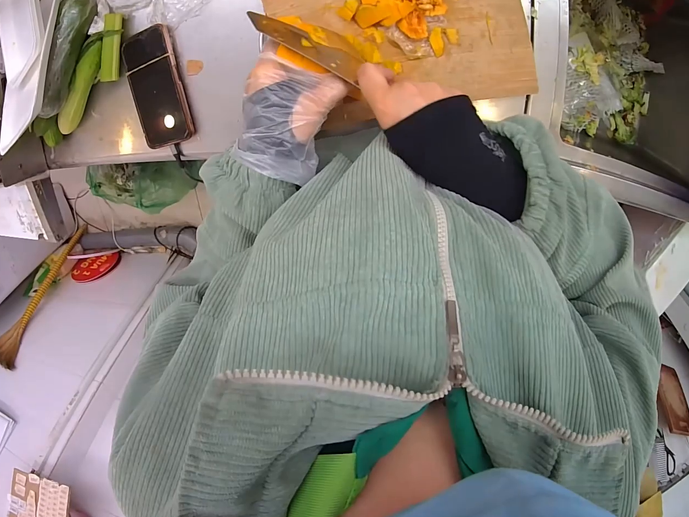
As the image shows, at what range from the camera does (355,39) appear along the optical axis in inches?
12.26

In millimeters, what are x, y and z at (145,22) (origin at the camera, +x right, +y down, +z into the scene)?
(-245, -309, 297)

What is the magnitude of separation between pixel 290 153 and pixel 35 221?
539mm

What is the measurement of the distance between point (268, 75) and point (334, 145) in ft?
0.401

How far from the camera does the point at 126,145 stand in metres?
0.389

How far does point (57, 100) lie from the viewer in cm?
27.9

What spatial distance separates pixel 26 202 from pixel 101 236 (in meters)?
1.304

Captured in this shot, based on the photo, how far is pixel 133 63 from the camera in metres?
0.420

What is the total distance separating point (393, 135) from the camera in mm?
262

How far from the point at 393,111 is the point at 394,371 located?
0.612ft

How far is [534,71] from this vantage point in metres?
0.318

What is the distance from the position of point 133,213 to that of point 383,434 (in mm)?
1735

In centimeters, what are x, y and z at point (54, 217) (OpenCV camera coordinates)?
(-52.6, -7.4, 44.4)

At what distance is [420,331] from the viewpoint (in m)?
0.168

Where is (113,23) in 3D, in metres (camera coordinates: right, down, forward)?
(-0.282, -0.304, 0.273)

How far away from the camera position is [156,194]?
3.798 feet

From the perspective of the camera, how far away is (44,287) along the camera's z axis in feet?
3.808

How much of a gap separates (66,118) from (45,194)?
17.4 cm
